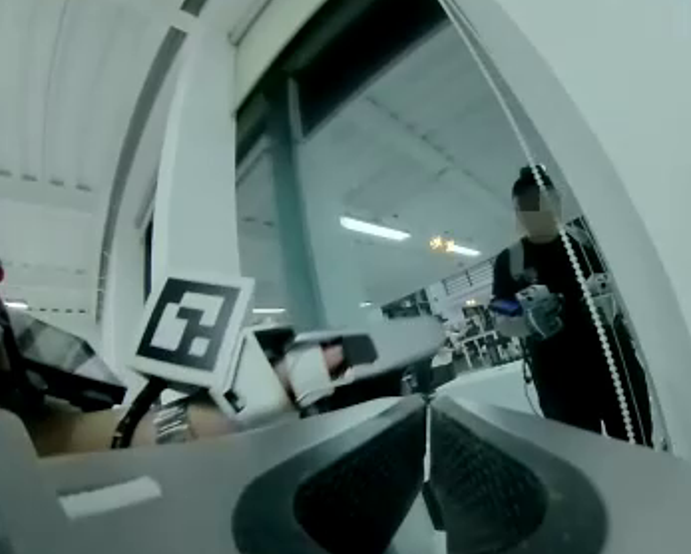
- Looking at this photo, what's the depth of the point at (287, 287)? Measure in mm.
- around 997 mm
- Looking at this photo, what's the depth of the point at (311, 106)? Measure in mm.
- around 1118 mm
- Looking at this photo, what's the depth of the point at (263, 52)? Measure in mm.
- around 817 mm
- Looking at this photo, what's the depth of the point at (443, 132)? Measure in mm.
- around 2212 mm
